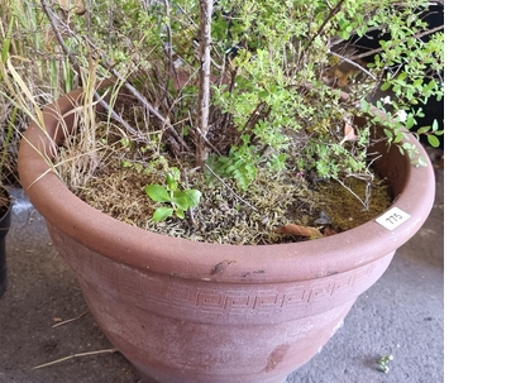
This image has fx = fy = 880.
Q1. How far away does the terracotta planter sit from the point where this was shot?
A1. 89.7 cm

Q2. Need to know how long the twig seen at (76, 357) is before moving on.
A2. 12.2 cm

Q3. How long is the pot rim seen at (211, 253) please?
A3. 39.2 cm

Q4. Hey, which is nearer the camera, the pot rim seen at (211, 253) or the twig seen at (76, 357)?
A4. the pot rim

